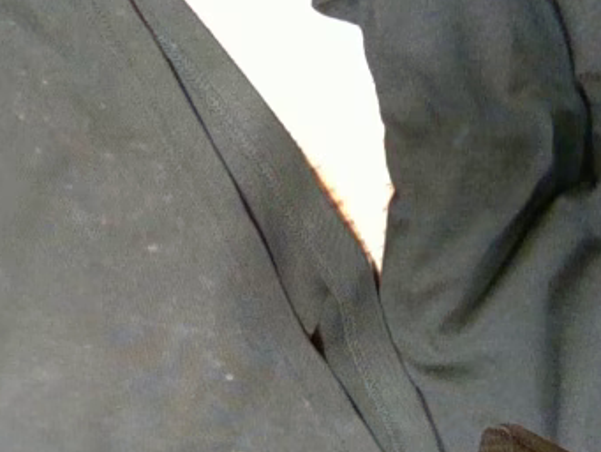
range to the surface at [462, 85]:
20.7 cm
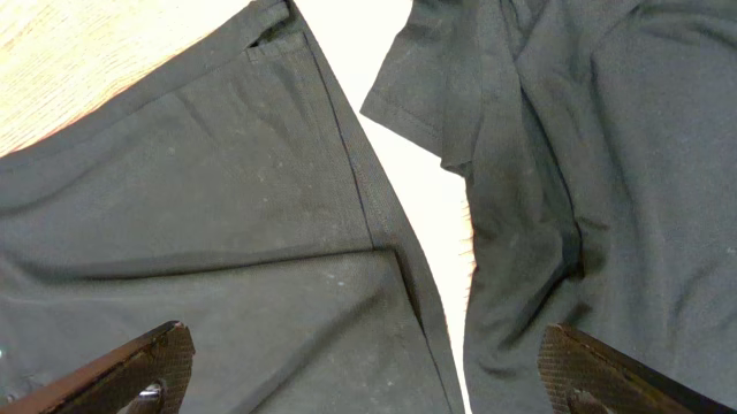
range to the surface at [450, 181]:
25.8 cm
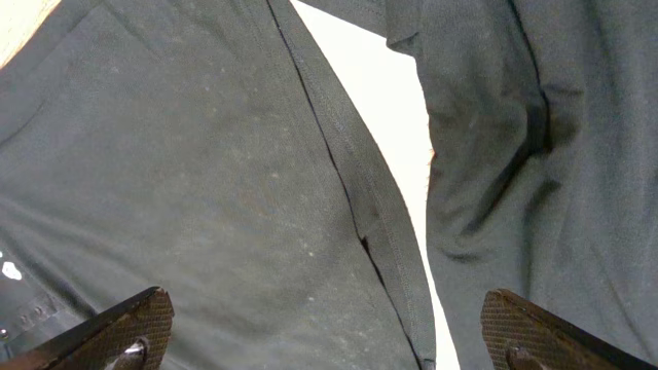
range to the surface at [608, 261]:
21.5 cm
